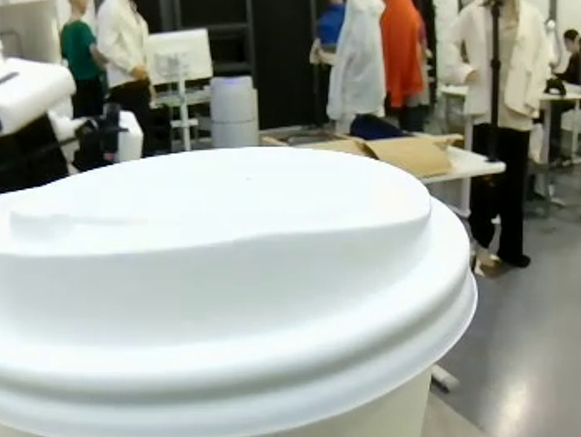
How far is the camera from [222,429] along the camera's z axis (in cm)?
6.4

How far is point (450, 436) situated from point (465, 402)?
22.5cm

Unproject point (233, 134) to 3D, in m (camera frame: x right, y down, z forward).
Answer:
(-0.424, -0.648, 4.631)

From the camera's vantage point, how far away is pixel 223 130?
463.6 centimetres

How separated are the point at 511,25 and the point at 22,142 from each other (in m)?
2.955

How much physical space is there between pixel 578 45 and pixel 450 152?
14.261 ft

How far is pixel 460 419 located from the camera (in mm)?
2088

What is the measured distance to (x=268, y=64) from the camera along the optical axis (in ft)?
22.825

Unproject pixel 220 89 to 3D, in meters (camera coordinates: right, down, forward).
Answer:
(-0.519, -0.996, 4.590)

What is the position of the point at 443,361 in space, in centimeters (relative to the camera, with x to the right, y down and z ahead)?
(65.8, 58.5, 247.2)

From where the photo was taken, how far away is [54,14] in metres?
5.643

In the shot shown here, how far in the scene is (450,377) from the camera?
91.30 inches

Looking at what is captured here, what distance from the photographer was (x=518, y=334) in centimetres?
266.6

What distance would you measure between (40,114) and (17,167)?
0.162ft

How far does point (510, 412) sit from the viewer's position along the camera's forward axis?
83.22 inches

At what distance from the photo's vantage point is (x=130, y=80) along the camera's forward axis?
4.081 metres

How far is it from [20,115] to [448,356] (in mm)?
2413
